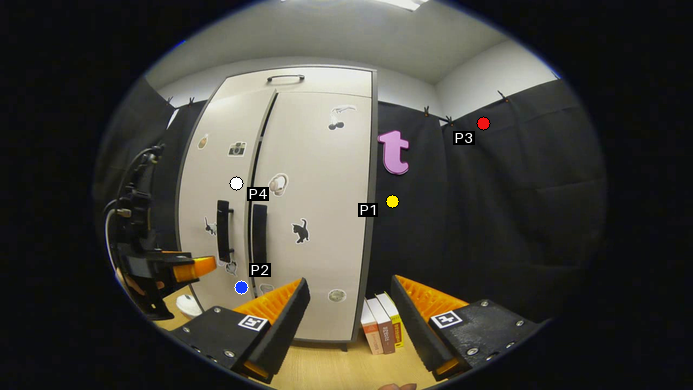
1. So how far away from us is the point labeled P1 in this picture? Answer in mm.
824 mm
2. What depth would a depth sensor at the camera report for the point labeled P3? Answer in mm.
641 mm
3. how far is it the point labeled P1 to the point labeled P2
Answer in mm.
734 mm
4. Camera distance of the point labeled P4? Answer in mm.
307 mm
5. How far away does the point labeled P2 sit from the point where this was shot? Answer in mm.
278 mm
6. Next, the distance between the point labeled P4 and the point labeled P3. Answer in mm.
1106 mm
